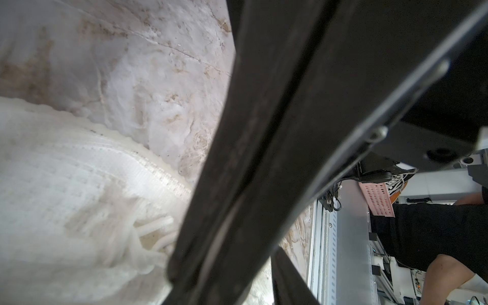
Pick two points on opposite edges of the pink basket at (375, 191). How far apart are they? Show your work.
Real span ≈ 8.7 cm
Edge pixels: (367, 202), (388, 196)
Span in pixels = √((388 - 367)² + (202 - 196)²) = 22 px
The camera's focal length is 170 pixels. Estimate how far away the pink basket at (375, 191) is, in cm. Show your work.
Depth = focal length × real span / span in pixels = 170 × 8.7 / 22 = 67.2 cm
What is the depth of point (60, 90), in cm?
11.0
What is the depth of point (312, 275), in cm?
30.0
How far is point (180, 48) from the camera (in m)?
0.184
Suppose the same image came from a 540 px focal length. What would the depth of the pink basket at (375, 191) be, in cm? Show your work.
Depth = focal length × real span / span in pixels = 540 × 8.7 / 22 = 213.5 cm
